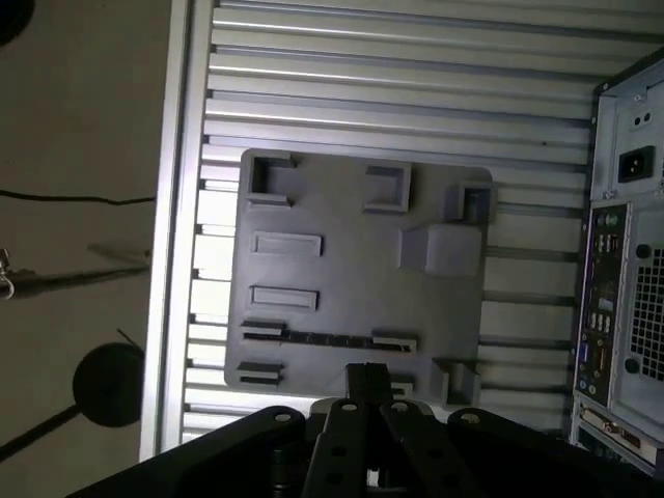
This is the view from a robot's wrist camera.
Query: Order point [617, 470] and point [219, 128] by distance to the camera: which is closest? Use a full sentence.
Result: Between point [617, 470] and point [219, 128], the one more in the foreground is point [617, 470].
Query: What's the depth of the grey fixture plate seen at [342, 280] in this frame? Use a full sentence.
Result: The camera is separated from the grey fixture plate seen at [342, 280] by 0.351 meters.
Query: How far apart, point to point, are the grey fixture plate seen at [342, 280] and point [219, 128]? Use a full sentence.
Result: The straight-line distance between the grey fixture plate seen at [342, 280] and point [219, 128] is 0.171 meters.
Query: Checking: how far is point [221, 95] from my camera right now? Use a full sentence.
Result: The camera is separated from point [221, 95] by 0.364 meters.
